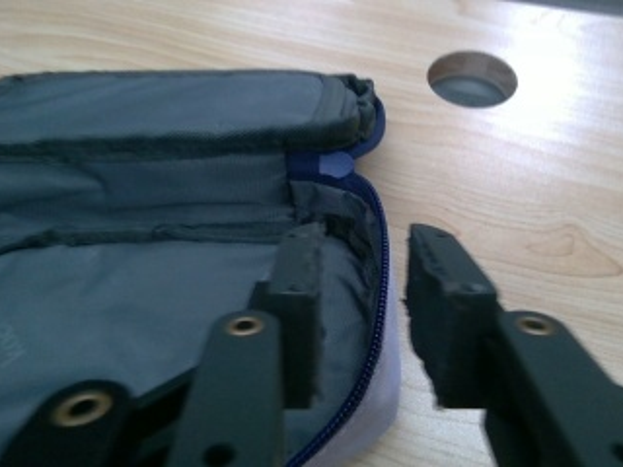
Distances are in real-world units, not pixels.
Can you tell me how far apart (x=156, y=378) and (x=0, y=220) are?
0.107 m

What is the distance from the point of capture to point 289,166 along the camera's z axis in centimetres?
16.7

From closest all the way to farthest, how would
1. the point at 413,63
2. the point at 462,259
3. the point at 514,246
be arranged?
the point at 462,259, the point at 514,246, the point at 413,63

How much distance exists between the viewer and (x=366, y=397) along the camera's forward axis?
0.307 feet

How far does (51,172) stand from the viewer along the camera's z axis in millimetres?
178

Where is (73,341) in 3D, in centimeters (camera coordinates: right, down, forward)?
(-9.2, 4.2, 16.7)

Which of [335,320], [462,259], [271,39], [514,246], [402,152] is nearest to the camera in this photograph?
[462,259]

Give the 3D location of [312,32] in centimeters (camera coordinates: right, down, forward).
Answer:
(0.1, -13.1, 27.4)

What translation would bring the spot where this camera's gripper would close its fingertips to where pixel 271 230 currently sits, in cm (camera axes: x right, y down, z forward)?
(-3.1, -0.8, 7.1)

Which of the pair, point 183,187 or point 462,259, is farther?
point 183,187

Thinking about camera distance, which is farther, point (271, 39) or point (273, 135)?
point (271, 39)

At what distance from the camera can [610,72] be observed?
23.0cm

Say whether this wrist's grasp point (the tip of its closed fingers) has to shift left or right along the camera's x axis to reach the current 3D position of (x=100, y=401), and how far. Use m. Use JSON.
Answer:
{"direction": "left", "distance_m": 0.043}

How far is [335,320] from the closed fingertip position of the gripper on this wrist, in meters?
0.054

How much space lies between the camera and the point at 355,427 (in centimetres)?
9.8

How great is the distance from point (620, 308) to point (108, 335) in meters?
0.200

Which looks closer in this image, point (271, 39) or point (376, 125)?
point (376, 125)

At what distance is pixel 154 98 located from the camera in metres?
0.193

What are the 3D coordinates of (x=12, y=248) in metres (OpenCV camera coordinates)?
(-0.131, 0.006, 0.191)

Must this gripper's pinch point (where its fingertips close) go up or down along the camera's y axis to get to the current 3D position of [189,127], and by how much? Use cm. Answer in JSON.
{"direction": "up", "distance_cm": 4.8}

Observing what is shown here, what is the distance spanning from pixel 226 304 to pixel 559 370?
0.425 ft

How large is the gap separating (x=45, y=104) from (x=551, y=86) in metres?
0.259

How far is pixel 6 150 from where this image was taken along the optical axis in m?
0.176

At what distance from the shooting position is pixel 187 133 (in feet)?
0.540

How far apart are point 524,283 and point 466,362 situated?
0.370 feet

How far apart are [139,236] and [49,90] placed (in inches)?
3.68

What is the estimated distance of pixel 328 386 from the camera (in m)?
0.138
